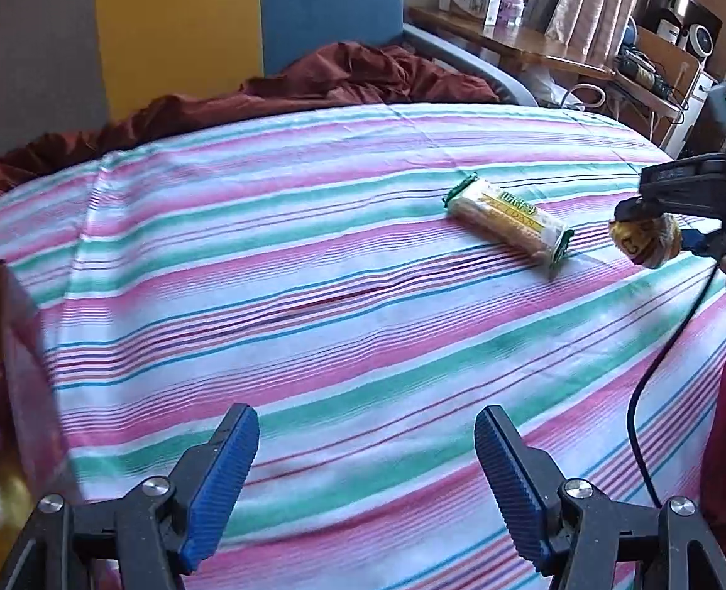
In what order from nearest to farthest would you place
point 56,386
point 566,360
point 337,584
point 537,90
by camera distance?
point 337,584 < point 56,386 < point 566,360 < point 537,90

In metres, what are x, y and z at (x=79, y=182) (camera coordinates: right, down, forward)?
(-0.293, -0.119, 0.308)

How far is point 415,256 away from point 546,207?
17.0 centimetres

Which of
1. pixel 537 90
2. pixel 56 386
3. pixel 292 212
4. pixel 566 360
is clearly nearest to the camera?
pixel 56 386

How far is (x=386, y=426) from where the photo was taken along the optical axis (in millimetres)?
190

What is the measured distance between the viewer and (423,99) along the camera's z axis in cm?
63.0

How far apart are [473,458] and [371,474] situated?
5.4 cm

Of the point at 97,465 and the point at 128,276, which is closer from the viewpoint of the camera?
the point at 97,465

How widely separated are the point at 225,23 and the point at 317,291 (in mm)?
794

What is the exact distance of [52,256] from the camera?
0.243 meters

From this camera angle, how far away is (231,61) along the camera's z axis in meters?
0.735

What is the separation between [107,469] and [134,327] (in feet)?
0.304

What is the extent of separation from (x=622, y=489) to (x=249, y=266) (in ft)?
0.915

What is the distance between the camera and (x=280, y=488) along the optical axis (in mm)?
163

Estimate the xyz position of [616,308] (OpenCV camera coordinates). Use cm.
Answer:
(20.6, 0.9, 26.4)

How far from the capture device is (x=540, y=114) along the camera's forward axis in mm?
516

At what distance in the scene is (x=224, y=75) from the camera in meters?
0.750

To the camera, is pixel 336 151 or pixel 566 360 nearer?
pixel 566 360

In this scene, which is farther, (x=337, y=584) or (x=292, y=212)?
(x=292, y=212)

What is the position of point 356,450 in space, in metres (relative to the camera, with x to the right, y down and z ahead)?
(-0.003, 0.077, 0.180)

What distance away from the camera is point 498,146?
412mm

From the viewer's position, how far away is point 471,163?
378mm

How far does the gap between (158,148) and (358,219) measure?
0.242 m
